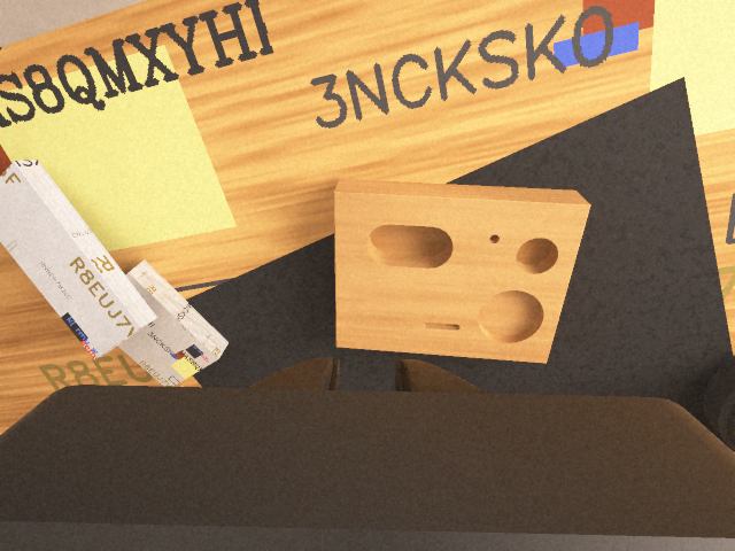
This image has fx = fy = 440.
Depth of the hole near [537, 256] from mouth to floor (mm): 11
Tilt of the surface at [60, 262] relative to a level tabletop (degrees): 13
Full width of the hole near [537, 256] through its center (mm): 21
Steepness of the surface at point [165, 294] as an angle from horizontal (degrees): 90
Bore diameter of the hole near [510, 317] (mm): 36
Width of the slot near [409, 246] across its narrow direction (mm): 24
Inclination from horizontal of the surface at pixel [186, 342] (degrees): 0
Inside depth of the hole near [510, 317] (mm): 7
